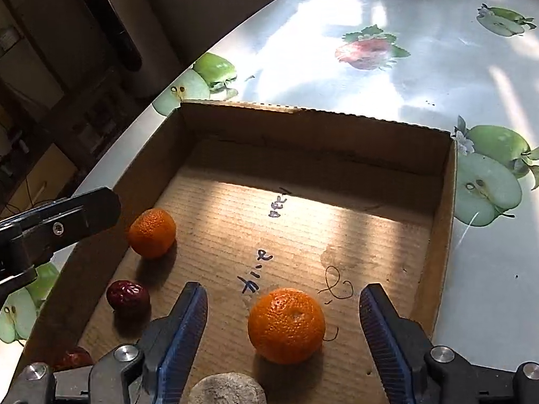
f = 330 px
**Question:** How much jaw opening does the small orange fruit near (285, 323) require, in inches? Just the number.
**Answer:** 1.4

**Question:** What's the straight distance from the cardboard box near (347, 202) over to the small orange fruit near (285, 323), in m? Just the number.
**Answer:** 0.086

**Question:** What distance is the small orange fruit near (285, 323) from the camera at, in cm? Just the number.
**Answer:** 13.4

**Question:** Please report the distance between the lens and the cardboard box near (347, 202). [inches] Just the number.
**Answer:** 7.6

